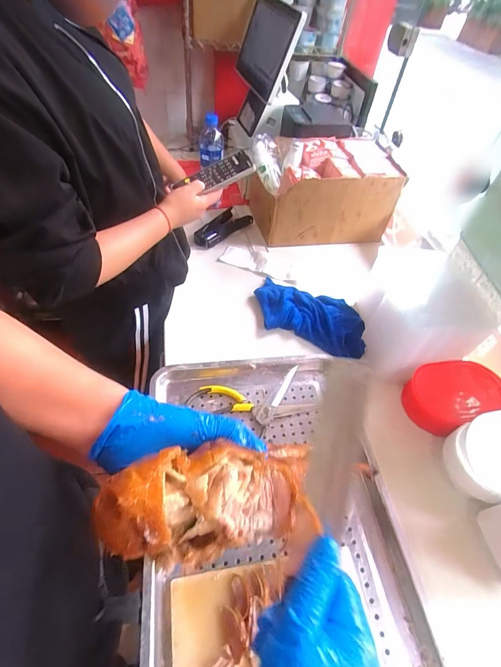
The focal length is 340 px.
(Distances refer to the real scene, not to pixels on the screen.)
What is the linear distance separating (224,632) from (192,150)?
4.374ft

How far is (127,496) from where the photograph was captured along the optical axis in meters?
0.211

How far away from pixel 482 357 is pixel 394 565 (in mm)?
424

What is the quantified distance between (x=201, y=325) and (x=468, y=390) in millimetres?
525

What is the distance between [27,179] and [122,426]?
0.314 meters

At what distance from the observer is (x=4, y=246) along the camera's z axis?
41.5 cm

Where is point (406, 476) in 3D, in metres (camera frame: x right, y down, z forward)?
(0.259, 0.238, 0.569)

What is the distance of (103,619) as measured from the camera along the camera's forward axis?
0.327m

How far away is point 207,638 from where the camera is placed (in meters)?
0.374

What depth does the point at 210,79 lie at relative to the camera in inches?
46.09

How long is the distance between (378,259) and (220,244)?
15.54 inches

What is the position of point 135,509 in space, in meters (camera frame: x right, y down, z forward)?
(-0.070, 0.107, 0.207)

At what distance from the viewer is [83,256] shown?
0.473 meters

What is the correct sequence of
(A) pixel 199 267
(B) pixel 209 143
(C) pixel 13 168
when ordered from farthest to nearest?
(B) pixel 209 143, (A) pixel 199 267, (C) pixel 13 168

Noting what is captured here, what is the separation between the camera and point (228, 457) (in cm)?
24.2

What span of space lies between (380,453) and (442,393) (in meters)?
0.157

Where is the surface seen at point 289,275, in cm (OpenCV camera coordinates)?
(9.6, -14.2, 84.5)

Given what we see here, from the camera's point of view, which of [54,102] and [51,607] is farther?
[54,102]

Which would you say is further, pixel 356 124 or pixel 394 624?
pixel 356 124

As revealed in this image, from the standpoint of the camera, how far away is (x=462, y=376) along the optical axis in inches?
24.53

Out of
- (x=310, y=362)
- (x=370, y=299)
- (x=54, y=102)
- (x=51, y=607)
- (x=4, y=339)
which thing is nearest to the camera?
(x=51, y=607)

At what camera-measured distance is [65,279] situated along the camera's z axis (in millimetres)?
468
